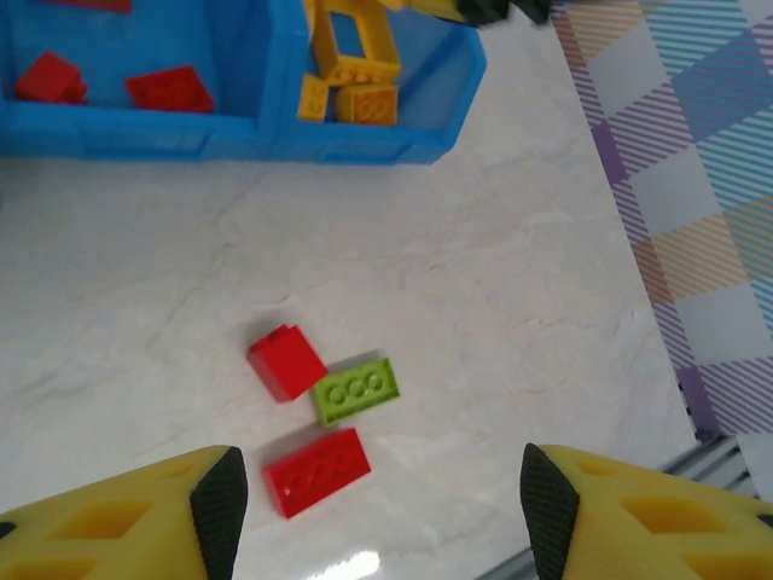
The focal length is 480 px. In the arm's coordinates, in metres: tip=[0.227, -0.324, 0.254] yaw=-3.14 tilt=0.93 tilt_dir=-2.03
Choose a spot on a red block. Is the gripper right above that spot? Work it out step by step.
Red block: at (286, 360)
Going straight down, the gripper lands at: (182, 465)
Offset right in the image ≈ 0.050 m
Offset up in the image ≈ 0.062 m
Image right, in the arm's axes = (cos(yaw), sin(yaw)) = (cos(-3.14), sin(-3.14)) = (-1.000, -0.002)
Image up, in the arm's axes = (-sin(yaw), cos(yaw)) = (0.002, -1.000)
Move = offset right * image right + offset up * image up = 0.050 * (-1.000, -0.002) + 0.062 * (0.002, -1.000) = (-0.050, -0.062) m
Target = tip + move = (0.227, -0.324) + (-0.050, -0.062) = (0.177, -0.386) m
Length of the move = sqrt((-0.050)^2 + (-0.062)^2) = 0.080 m
Lined up (within 0.02 m)? 0.080 >= 0.02, so no
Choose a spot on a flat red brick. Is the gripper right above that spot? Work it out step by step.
Flat red brick: at (317, 471)
Going straight down, the gripper lands at: (182, 465)
Offset right in the image ≈ 0.078 m
Offset up in the image ≈ -0.004 m
Image right, in the arm's axes = (cos(yaw), sin(yaw)) = (cos(-3.14), sin(-3.14)) = (-1.000, -0.002)
Image up, in the arm's axes = (-sin(yaw), cos(yaw)) = (0.002, -1.000)
Move = offset right * image right + offset up * image up = 0.078 * (-1.000, -0.002) + (-0.004) * (0.002, -1.000) = (-0.078, 0.004) m
Target = tip + move = (0.227, -0.324) + (-0.078, 0.004) = (0.149, -0.320) m
Length of the move = sqrt((-0.078)^2 + 0.004^2) = 0.078 m
Lined up (within 0.02 m)? 0.078 >= 0.02, so no
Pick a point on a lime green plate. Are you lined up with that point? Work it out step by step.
Lime green plate: at (356, 390)
Going straight down, the gripper lands at: (182, 465)
Offset right in the image ≈ 0.111 m
Offset up in the image ≈ 0.050 m
Image right, in the arm's axes = (cos(yaw), sin(yaw)) = (cos(-3.14), sin(-3.14)) = (-1.000, -0.002)
Image up, in the arm's axes = (-sin(yaw), cos(yaw)) = (0.002, -1.000)
Move = offset right * image right + offset up * image up = 0.111 * (-1.000, -0.002) + 0.050 * (0.002, -1.000) = (-0.111, -0.050) m
Target = tip + move = (0.227, -0.324) + (-0.111, -0.050) = (0.116, -0.374) m
Length of the move = sqrt((-0.111)^2 + (-0.050)^2) = 0.122 m
Lined up (within 0.02 m)? 0.122 >= 0.02, so no
